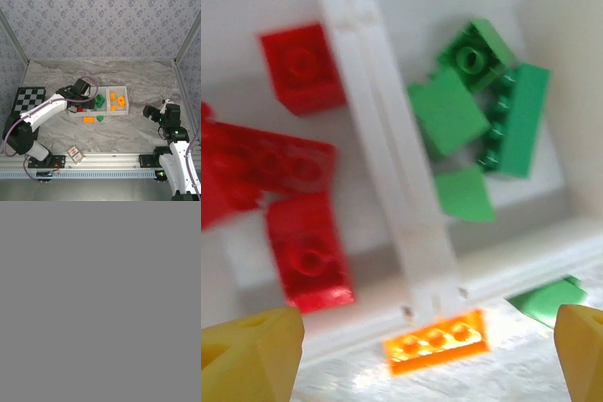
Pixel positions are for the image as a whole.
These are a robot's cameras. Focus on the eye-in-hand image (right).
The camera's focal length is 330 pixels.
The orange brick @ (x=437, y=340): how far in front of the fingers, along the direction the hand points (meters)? That'd be 0.076 meters.
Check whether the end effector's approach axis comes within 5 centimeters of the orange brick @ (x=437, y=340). no
